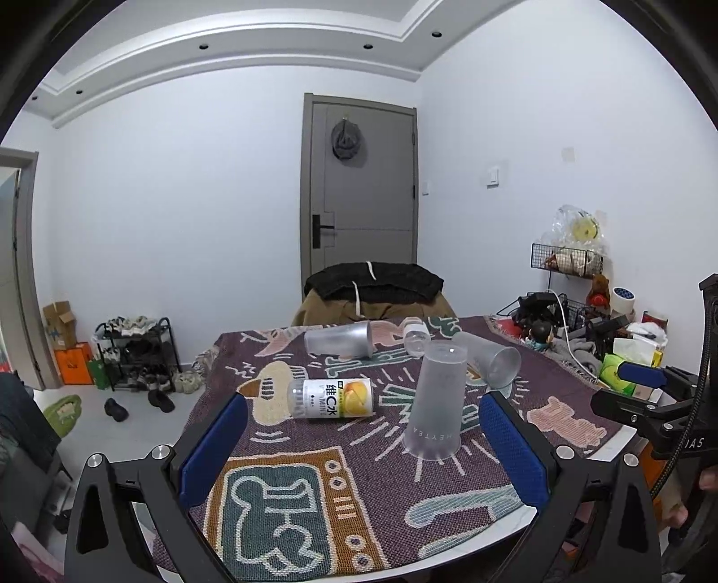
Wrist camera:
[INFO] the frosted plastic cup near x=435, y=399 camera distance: 12.3 inches
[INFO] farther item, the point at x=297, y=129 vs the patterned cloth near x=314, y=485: The point at x=297, y=129
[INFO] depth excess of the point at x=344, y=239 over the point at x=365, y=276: 36.5 inches
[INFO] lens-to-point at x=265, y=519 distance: 8.9 inches
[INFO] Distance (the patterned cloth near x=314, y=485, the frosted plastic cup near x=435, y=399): 7.2 inches
